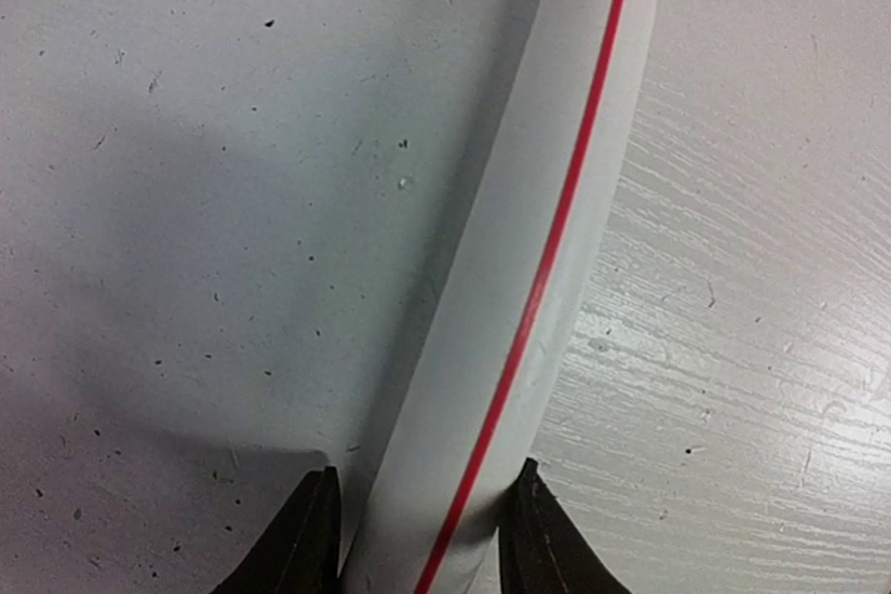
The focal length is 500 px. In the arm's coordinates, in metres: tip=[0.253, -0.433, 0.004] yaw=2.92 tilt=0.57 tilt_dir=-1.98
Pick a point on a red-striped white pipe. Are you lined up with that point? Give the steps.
Red-striped white pipe: pixel (486, 375)
Where the gripper would land: (427, 488)
Error right in the picture ≈ 0.011 m
Error up in the picture ≈ 0.025 m
Picture right, in the arm's axes = (cos(yaw), sin(yaw)) = (cos(2.92), sin(2.92)) = (-0.976, 0.220)
Picture up, in the arm's axes = (-sin(yaw), cos(yaw)) = (-0.220, -0.976)
Move = error right × picture right + error up × picture up = 0.011 × (-0.976, 0.220) + 0.025 × (-0.220, -0.976) = (-0.016, -0.022) m
Target = tip + move = (0.253, -0.433) + (-0.016, -0.022) = (0.237, -0.455) m
Length of the move = √((-0.016)² + (-0.022)²) = 0.027 m
Lined up (within 0.02 m)? 0.027 ≥ 0.02, so no
